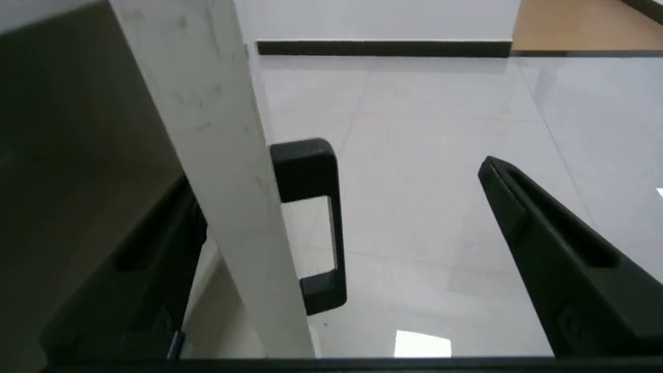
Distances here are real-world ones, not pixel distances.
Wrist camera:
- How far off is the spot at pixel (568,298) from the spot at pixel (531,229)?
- Best guess: 2.1cm.
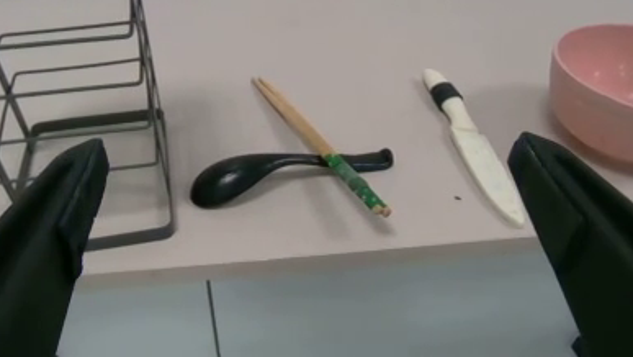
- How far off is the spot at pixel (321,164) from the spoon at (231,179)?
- Best guess: 7.4cm.
